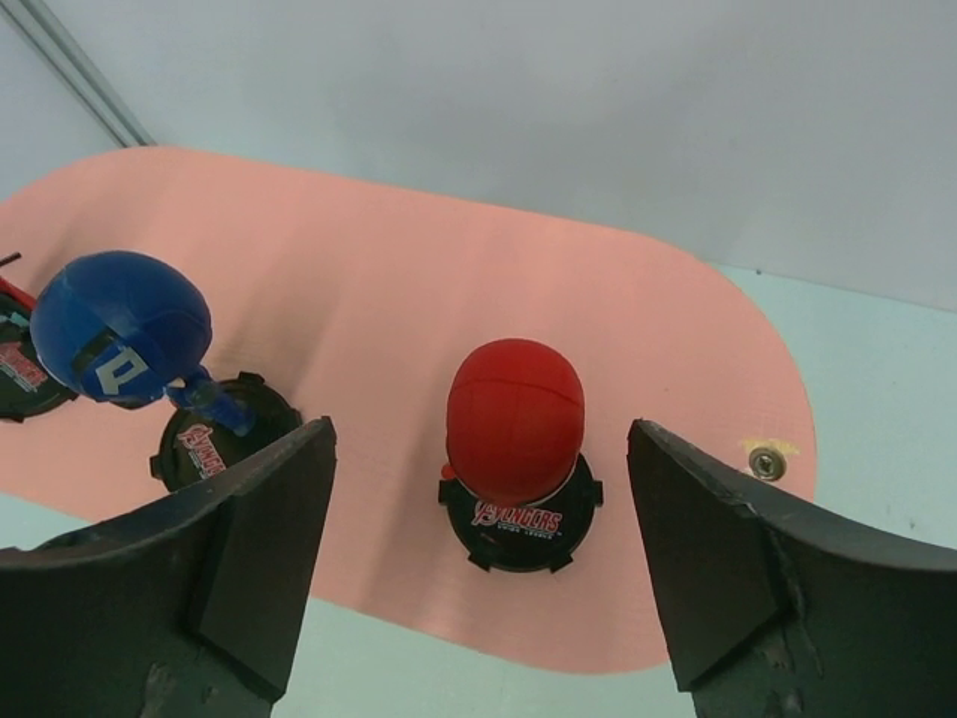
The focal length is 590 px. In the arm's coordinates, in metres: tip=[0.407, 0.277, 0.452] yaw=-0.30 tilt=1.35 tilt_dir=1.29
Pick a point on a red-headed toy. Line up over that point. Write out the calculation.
Red-headed toy: pixel (519, 494)
Spot straight below the gripper: (480, 429)
Gap right in the image ≈ 0.009 m
Gap up in the image ≈ -0.015 m
Image right, in the arm's axes = (cos(yaw), sin(yaw)) = (cos(-0.30), sin(-0.30)) = (0.955, -0.296)
Image up, in the arm's axes = (-sin(yaw), cos(yaw)) = (0.296, 0.955)
Move = gap right * image right + gap up * image up = 0.009 * (0.955, -0.296) + (-0.015) * (0.296, 0.955) = (0.004, -0.017) m
New position = tip + move = (0.407, 0.277) + (0.004, -0.017) = (0.411, 0.260) m
Distance to move = sqrt(0.004^2 + (-0.017)^2) = 0.017 m
Already lined up (within 0.02 m)? 0.017 < 0.02, so yes
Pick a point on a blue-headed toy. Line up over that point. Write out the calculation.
Blue-headed toy: pixel (121, 325)
Spot straight below the gripper: (480, 429)
Gap right in the image ≈ -0.092 m
Gap up in the image ≈ 0.025 m
Image right, in the arm's axes = (cos(yaw), sin(yaw)) = (cos(-0.30), sin(-0.30)) = (0.955, -0.296)
Image up, in the arm's axes = (-sin(yaw), cos(yaw)) = (0.296, 0.955)
Move = gap right * image right + gap up * image up = -0.092 * (0.955, -0.296) + 0.025 * (0.296, 0.955) = (-0.080, 0.051) m
New position = tip + move = (0.407, 0.277) + (-0.080, 0.051) = (0.327, 0.328) m
Distance to move = sqrt((-0.080)^2 + 0.051^2) = 0.095 m
Already lined up (within 0.02 m)? 0.095 >= 0.02, so no
